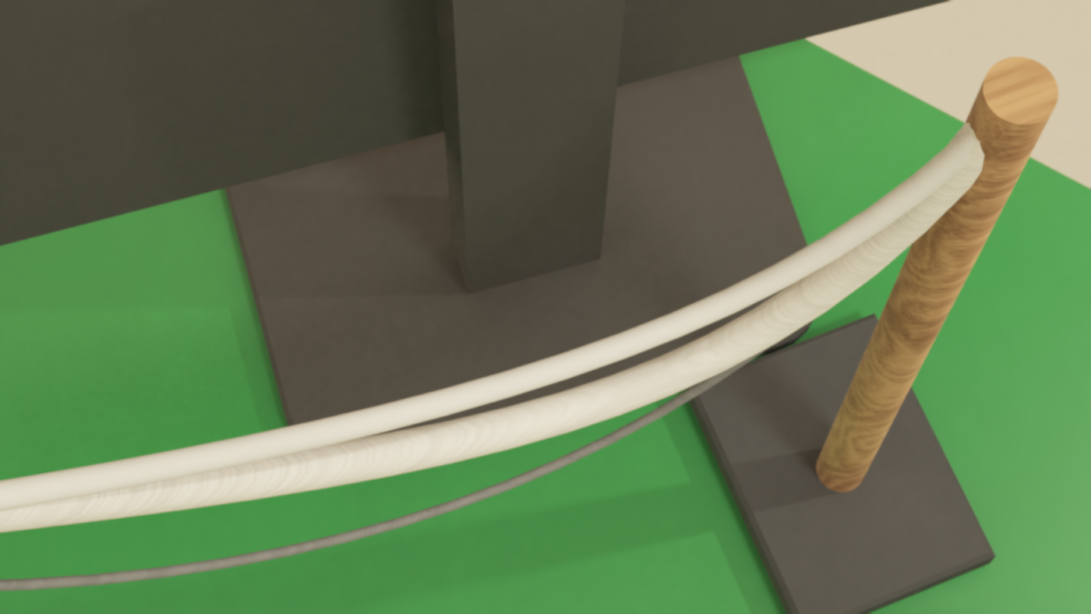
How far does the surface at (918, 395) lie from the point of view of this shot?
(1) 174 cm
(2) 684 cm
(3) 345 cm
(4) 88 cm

(4) 88 cm

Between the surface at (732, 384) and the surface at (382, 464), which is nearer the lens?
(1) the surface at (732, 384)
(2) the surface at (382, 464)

(2) the surface at (382, 464)

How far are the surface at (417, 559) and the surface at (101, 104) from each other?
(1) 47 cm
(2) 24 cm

(2) 24 cm

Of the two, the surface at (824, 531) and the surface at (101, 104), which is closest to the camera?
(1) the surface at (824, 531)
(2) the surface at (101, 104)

(2) the surface at (101, 104)

